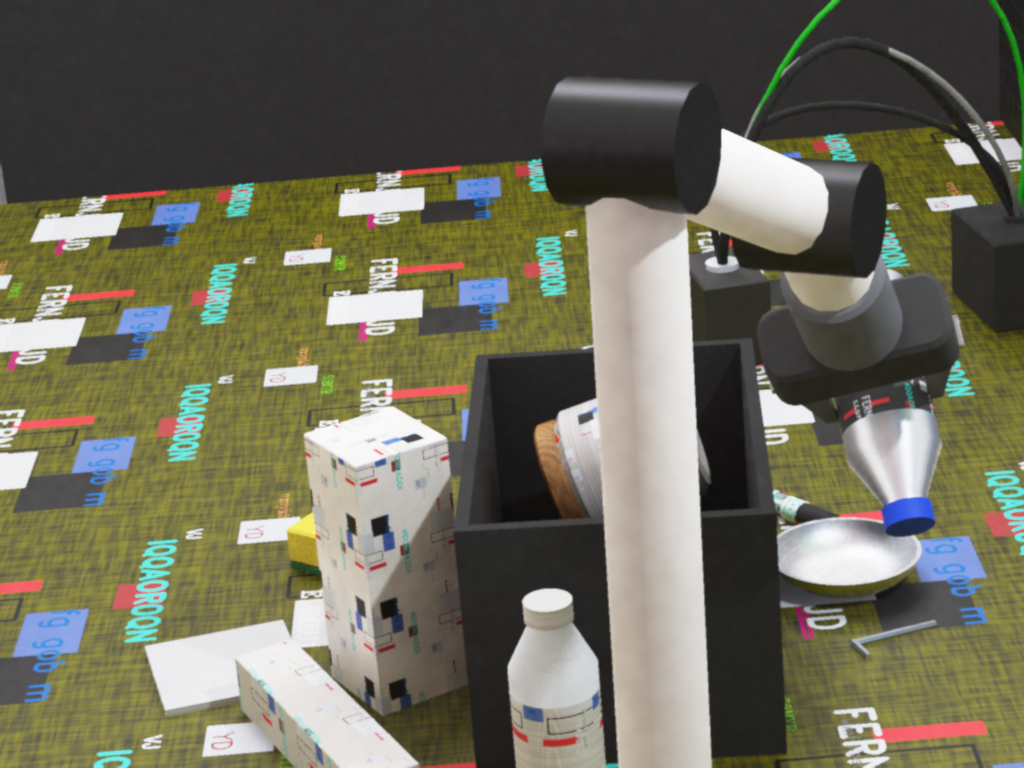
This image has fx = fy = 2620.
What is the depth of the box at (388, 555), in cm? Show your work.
True span ≈ 19.9 cm
Edges: (372, 413), (407, 706)
Span in the image = √((407 - 372)² + (706 - 413)²) = 295 px
Distance from the camera = focal length × true span / span in the image = 2620 × 19.9 / 295 = 176.7 cm
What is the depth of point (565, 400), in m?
1.908
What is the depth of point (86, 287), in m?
2.635
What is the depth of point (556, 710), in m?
1.580
